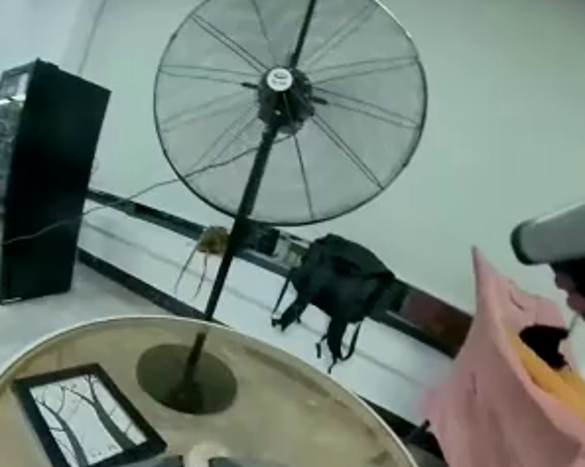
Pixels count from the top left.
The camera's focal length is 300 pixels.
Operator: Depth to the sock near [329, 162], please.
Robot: I'd need a view that shows the sock, and this one doesn't.
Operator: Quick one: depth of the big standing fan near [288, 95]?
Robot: It's 0.859 m away.
